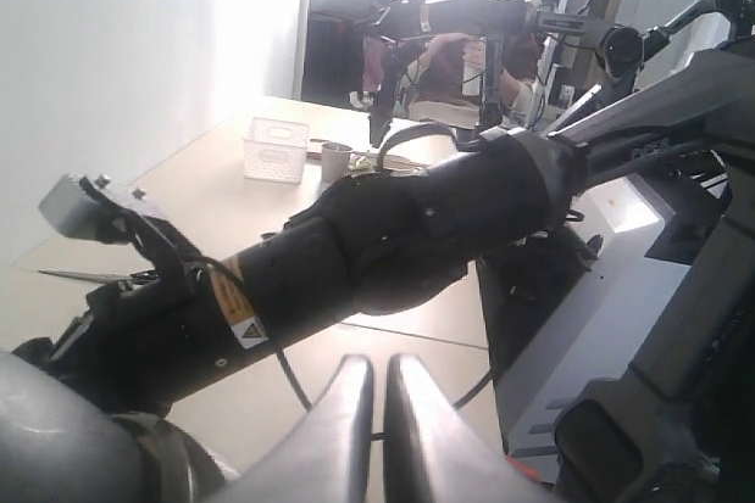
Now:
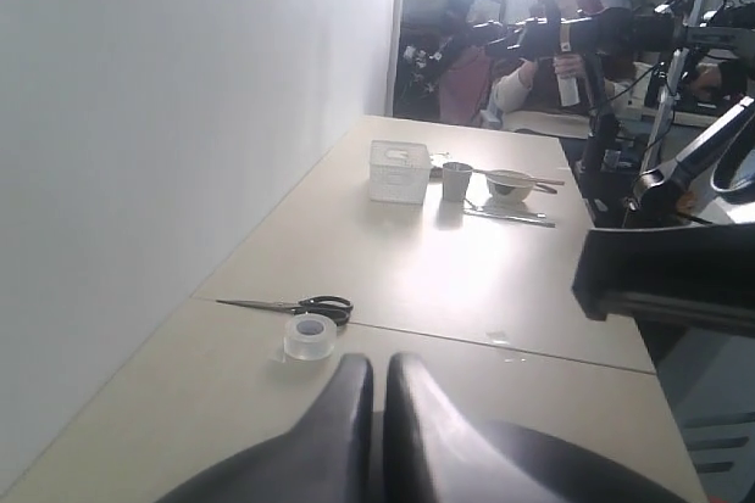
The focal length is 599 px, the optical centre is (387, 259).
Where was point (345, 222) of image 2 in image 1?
[210, 198]
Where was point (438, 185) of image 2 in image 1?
[317, 165]
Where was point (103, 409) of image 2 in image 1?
out of view
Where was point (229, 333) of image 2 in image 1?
[44, 303]
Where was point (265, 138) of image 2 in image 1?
[116, 104]
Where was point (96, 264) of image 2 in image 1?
out of view
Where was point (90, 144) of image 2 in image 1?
out of view
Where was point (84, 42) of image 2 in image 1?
out of view
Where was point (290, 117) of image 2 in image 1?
[154, 86]
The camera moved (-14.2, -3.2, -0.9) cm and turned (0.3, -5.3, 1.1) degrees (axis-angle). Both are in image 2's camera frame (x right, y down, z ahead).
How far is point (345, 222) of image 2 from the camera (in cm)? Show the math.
In image 1: (210, 198)
Lens distortion: small
Without the rotation = (210, 198) rotated by (-0.3, 5.3, -1.1) degrees = (268, 205)
Parallax in x = 268 - 345 = -77 px
Pixels from centre = 268 - 387 = -119 px
Depth = (focal length × move right - pixels from centre × move ahead) / parallax = (599 × (-14.2) - (-119) × (-0.9)) / (-77) = (-8505.8 - 107.1) / (-77) = -8612.9 / (-77) = 111.9 cm
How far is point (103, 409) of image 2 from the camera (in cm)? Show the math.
In image 1: out of view, so can't triangulate
Depth by eye ≈ 65.2 cm
